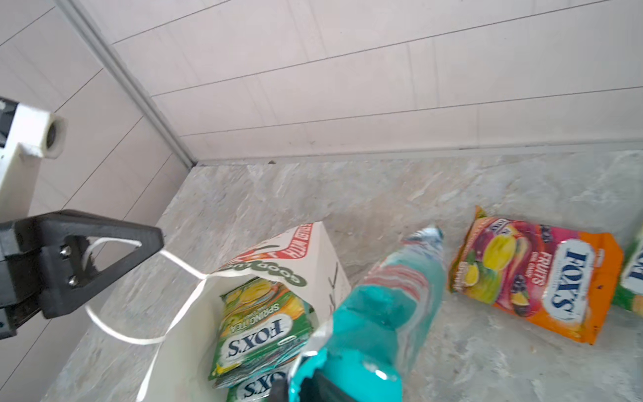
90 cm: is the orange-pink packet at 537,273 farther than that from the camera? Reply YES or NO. NO
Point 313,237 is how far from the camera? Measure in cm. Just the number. 39.1
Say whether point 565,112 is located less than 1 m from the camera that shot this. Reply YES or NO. YES
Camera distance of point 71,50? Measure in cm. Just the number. 67.2
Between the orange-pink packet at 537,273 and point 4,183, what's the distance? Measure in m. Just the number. 0.536
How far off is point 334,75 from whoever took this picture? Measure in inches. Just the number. 24.1
